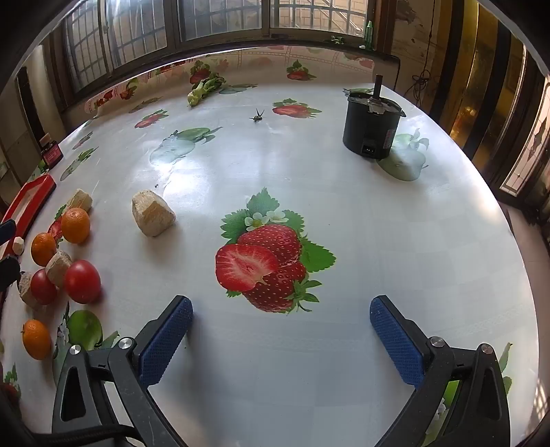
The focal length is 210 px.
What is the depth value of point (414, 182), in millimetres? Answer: 173
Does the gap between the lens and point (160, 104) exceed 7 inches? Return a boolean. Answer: True
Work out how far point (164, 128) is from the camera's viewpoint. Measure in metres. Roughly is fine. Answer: 0.26
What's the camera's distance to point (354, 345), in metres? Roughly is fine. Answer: 0.10
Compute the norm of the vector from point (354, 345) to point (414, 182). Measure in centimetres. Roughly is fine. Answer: 16
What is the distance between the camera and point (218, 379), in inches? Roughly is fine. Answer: 3
